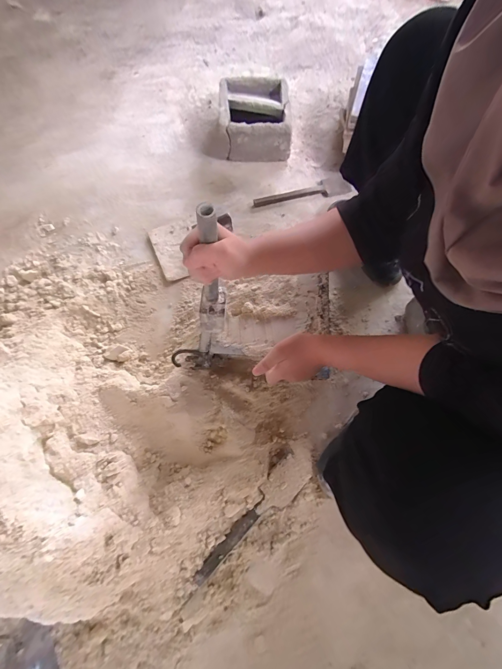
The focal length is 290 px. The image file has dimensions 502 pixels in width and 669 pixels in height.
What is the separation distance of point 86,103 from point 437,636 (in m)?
1.567

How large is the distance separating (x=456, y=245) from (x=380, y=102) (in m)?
0.403

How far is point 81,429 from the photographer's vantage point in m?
0.539

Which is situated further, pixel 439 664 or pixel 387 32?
pixel 387 32

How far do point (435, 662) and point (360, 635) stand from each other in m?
0.124

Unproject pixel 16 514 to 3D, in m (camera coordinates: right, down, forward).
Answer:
(-0.311, 0.238, 0.389)

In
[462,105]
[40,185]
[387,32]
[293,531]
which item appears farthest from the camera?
[387,32]

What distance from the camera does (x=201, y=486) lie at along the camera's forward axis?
0.534m

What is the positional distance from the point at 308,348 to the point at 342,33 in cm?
135.1

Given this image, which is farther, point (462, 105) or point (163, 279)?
point (163, 279)

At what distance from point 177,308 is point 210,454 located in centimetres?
33.7

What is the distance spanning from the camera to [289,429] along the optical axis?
0.611 metres

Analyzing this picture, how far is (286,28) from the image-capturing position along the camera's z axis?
1142mm

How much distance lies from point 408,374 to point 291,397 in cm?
33.3

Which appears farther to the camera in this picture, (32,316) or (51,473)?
(32,316)

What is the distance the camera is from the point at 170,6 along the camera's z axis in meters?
1.171

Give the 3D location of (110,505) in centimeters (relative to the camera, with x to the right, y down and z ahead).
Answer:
(-23.4, 28.4, 48.8)

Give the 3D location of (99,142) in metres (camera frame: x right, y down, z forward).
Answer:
(-0.443, -0.562, 0.859)

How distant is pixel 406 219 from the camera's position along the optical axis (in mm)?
320

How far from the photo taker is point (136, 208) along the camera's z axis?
79.4 centimetres

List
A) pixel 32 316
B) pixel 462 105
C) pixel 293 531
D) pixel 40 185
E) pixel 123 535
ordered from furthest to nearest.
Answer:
pixel 40 185 > pixel 32 316 > pixel 293 531 > pixel 123 535 > pixel 462 105

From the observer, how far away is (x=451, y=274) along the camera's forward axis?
0.709 ft

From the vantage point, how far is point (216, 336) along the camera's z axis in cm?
54.7
